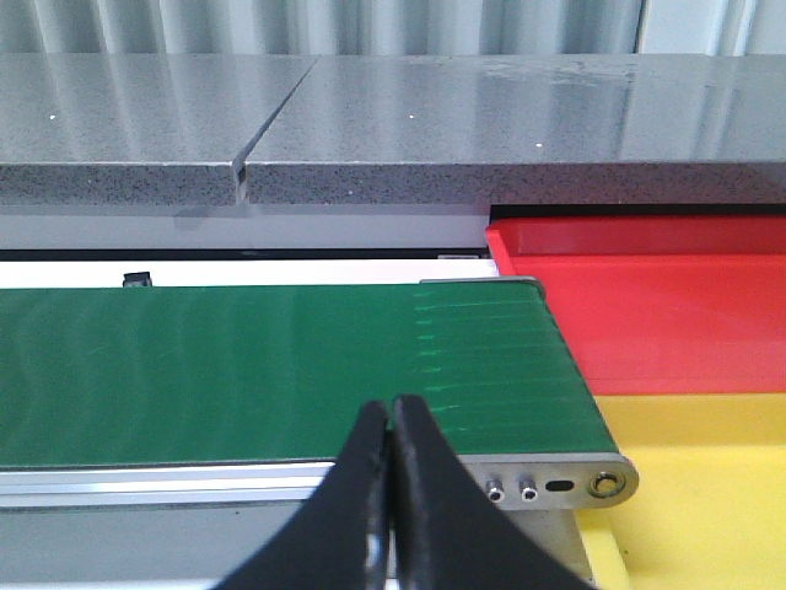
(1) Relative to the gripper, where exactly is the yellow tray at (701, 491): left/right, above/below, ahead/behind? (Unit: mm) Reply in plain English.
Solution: 161 mm to the right, 146 mm down and 166 mm forward, gripper frame.
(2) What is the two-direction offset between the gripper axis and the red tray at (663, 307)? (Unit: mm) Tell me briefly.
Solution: It's 212 mm to the right and 119 mm down.
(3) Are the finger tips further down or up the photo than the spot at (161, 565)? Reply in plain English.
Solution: The finger tips are further up in the photo.
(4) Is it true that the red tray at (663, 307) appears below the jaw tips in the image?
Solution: No.
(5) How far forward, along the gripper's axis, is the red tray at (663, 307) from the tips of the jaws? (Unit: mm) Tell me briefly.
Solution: 349 mm more.
